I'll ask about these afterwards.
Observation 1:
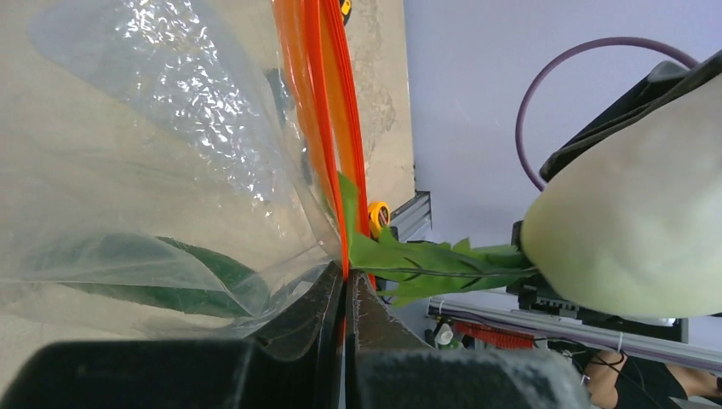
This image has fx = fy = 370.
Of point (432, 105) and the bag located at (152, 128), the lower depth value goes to the bag located at (152, 128).
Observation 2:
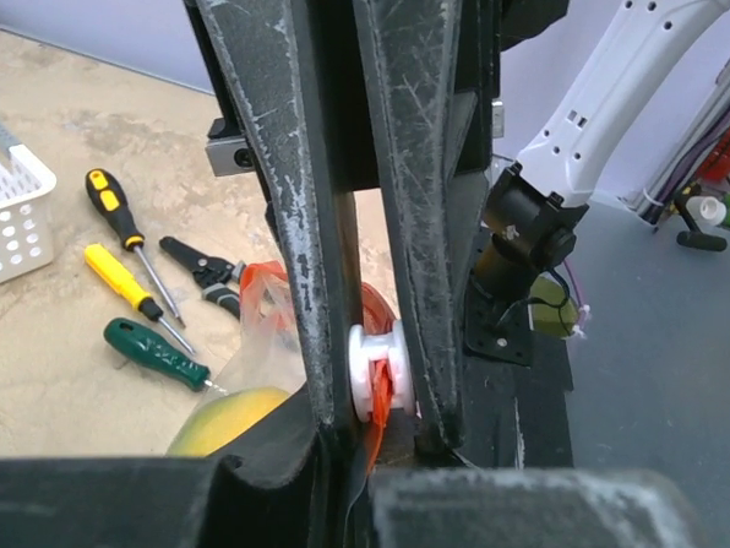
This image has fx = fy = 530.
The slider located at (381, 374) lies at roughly 0.080m from the camera.
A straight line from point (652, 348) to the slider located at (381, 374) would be 0.586m long.
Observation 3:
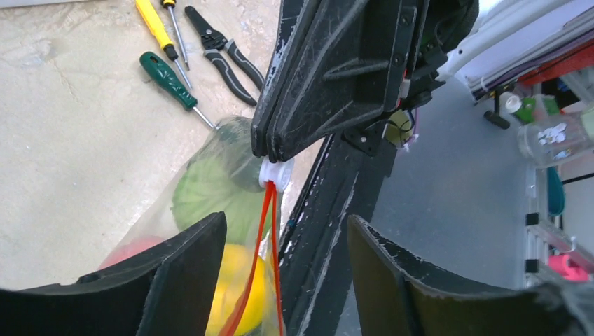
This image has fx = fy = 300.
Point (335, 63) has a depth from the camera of 0.124m.
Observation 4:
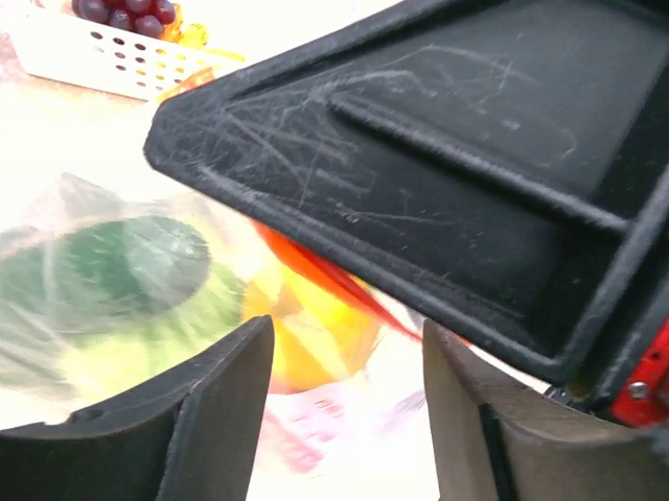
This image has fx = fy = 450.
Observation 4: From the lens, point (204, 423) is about 0.087m away.
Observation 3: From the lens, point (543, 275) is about 0.616m away.
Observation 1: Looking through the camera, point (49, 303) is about 0.265m away.
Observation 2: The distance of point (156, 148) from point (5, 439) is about 0.361m.
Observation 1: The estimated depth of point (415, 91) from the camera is 0.842m.
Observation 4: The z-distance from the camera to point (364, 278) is 0.072m.
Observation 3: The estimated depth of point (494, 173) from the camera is 0.679m.
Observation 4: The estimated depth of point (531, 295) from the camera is 0.068m.
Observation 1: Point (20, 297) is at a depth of 0.253m.
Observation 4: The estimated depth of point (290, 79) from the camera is 0.077m.
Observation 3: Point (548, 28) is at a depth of 0.603m.
